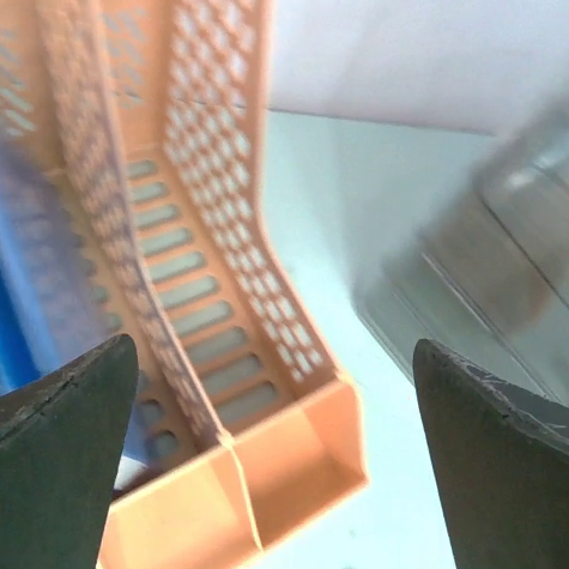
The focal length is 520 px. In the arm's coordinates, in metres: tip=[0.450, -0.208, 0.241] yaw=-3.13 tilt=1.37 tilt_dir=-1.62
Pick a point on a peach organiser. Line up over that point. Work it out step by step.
Peach organiser: pixel (213, 180)
Going straight down, the gripper lands at: (205, 445)
Error right in the picture ≈ -0.004 m
Error up in the picture ≈ 0.183 m
Picture right, in the arm's axes = (cos(yaw), sin(yaw)) = (cos(-3.13), sin(-3.13)) = (-1.000, -0.012)
Picture up, in the arm's axes = (-sin(yaw), cos(yaw)) = (0.012, -1.000)
Move = error right * picture right + error up * picture up = -0.004 * (-1.000, -0.012) + 0.183 * (0.012, -1.000) = (0.006, -0.183) m
New position = tip + move = (0.450, -0.208) + (0.006, -0.183) = (0.456, -0.391) m
Length of the move = sqrt(0.006^2 + (-0.183)^2) = 0.183 m
Lined up to begin with (within 0.02 m)? 0.183 >= 0.02, so no
